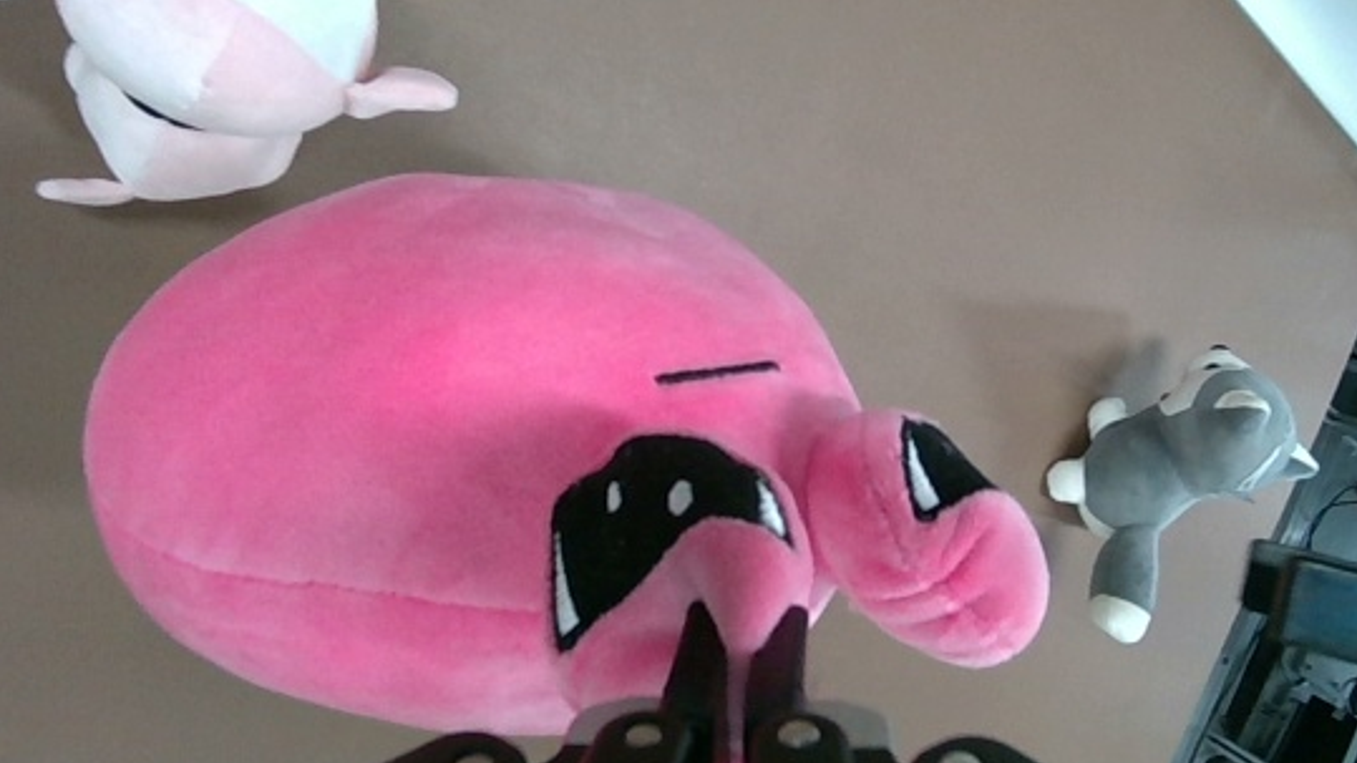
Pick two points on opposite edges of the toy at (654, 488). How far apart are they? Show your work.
True size ≈ 19.0 cm
Edges: (100, 372), (1046, 571)
Apparent size = √((1046 − 100)² + (571 − 372)²) = 967 px
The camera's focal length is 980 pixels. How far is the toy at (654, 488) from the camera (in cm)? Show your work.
Distance from the camera = focal length × true size ÷ apparent size = 980 × 19.0 ÷ 967 = 19.3 cm
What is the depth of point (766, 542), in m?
0.155
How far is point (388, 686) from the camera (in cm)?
18.0
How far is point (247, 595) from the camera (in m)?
0.176
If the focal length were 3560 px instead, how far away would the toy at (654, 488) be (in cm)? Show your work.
Distance from the camera = focal length × true size ÷ apparent size = 3560 × 19.0 ÷ 967 = 69.9 cm
